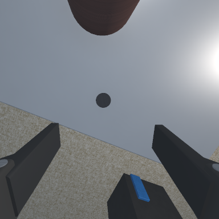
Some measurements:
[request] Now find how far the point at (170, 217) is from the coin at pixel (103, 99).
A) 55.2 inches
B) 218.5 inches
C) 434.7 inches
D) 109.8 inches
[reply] A
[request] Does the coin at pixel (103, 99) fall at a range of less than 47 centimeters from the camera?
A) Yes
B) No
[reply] A
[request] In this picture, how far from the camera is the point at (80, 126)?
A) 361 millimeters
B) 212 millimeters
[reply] B
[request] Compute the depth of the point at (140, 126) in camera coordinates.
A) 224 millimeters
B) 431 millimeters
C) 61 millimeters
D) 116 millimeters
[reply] A
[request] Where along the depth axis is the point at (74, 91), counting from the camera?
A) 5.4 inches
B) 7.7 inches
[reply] B
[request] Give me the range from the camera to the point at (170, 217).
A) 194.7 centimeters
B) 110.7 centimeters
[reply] B
